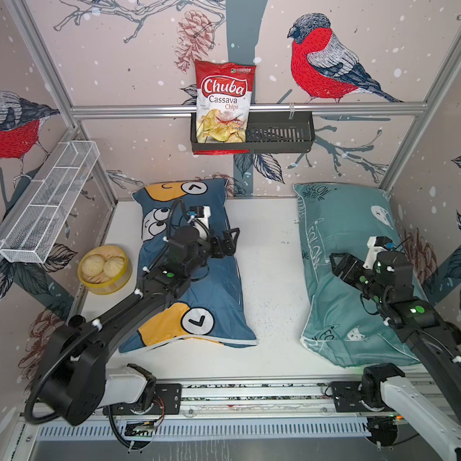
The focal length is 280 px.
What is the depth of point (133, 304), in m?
0.52
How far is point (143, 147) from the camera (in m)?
1.09
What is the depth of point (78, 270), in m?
0.94
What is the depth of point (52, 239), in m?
0.71
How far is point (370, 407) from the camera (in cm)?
71.3
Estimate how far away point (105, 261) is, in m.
0.97
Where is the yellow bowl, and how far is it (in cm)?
(105, 269), 94.8 cm
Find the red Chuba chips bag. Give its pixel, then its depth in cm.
(223, 90), 84.5 cm
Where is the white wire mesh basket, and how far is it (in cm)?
(72, 163), 91.9 cm
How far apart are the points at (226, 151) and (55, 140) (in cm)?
55.6
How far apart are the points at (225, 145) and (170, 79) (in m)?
0.28
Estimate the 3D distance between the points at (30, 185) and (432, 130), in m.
1.27
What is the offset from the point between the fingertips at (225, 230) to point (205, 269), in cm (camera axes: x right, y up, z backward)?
-5.1, -10.0, 8.9
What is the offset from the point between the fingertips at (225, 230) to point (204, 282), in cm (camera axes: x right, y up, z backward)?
-5.4, -13.3, 8.6
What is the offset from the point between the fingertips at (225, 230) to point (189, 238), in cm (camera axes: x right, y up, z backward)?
-7.6, -1.2, 19.7
